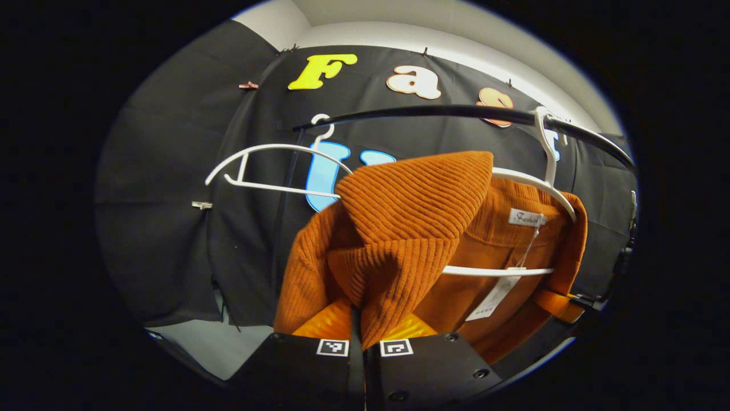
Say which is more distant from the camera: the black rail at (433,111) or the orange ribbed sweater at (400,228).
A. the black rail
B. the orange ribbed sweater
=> A
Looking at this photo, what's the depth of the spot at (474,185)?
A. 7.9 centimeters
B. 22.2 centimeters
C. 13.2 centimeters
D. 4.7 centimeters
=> A
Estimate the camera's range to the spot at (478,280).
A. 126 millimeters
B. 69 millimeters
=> A
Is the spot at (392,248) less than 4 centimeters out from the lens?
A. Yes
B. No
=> B
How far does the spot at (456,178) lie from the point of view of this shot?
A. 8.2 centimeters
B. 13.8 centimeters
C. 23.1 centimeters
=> A
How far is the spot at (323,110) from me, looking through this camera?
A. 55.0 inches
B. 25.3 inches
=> B
